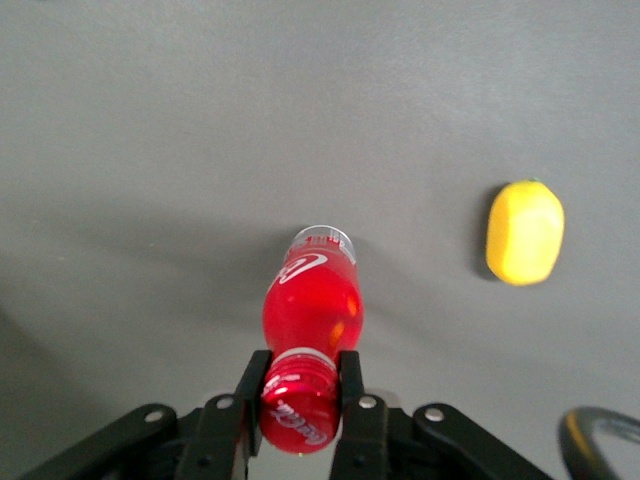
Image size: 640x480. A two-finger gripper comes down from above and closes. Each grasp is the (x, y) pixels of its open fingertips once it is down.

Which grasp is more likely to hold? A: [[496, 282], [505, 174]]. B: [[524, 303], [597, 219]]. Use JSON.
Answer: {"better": "A", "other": "misses"}

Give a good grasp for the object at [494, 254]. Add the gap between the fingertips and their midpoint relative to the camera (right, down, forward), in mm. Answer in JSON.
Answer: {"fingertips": [[482, 275], [552, 187]], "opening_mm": 88, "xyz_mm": [156, -6, 312]}

